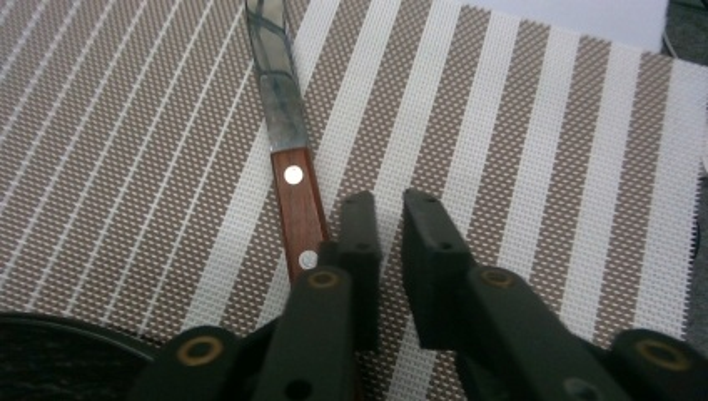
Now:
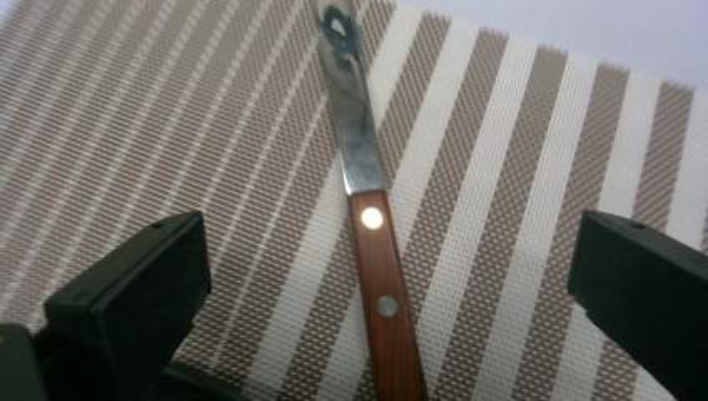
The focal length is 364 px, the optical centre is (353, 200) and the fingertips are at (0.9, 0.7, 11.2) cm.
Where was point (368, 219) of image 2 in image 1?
[289, 177]
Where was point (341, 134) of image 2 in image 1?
[266, 96]
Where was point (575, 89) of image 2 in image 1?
[499, 40]
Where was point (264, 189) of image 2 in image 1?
[191, 156]
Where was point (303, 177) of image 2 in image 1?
[230, 141]
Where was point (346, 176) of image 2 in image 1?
[270, 137]
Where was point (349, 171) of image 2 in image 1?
[273, 132]
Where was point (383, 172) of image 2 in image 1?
[310, 126]
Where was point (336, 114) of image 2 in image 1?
[261, 79]
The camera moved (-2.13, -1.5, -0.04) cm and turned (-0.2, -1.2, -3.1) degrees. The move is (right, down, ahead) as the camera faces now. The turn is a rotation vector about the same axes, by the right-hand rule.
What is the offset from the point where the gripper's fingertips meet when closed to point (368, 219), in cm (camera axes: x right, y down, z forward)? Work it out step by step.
In image 1: (289, 177)
Lens distortion: small
With the camera's turn undone = (289, 177) rotated by (0.2, 1.2, 3.1) degrees = (298, 173)
Shift in x = 298 - 368 = -70 px
Pixels from centre = 298 - 353 = -55 px
Depth = (focal length × move right - pixels from centre × move ahead) / shift = (364 × (-2.13) - (-55) × (-0.04)) / (-70) = (-775.32 - 2.2) / (-70) = -777.52 / (-70) = 11.1 cm
Right of the camera = (x - centre x) × depth / focal length = (368 - 353) × 11.1 / 364 = 0.5 cm
Down from the camera = (y - centre y) × depth / focal length = (219 - 200) × 11.1 / 364 = 0.6 cm
Offset = (right, down, depth) - fingertips = (0.5, 0.6, 11.1) - (0.9, 0.7, 11.2) = (-0.4, -0.1, -0.1) cm
Would the fingertips close on that exact spot? yes
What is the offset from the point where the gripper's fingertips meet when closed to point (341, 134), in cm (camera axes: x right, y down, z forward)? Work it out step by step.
In image 1: (266, 96)
Lens distortion: small
With the camera's turn undone = (266, 96) rotated by (0.2, 1.2, 3.1) degrees = (280, 91)
Shift in x = 280 - 341 = -61 px
Pixels from centre = 280 - 353 = -73 px
Depth = (focal length × move right - pixels from centre × move ahead) / shift = (364 × (-2.13) - (-73) × (-0.04)) / (-61) = (-775.32 - 2.92) / (-61) = -778.24 / (-61) = 12.8 cm
Right of the camera = (x - centre x) × depth / focal length = (341 - 353) × 12.8 / 364 = -0.4 cm
Down from the camera = (y - centre y) × depth / focal length = (134 - 200) × 12.8 / 364 = -2.3 cm
Offset = (right, down, depth) - fingertips = (-0.4, -2.3, 12.8) - (0.9, 0.7, 11.2) = (-1.3, -3.0, 1.6) cm
Would the fingertips close on that exact spot? no
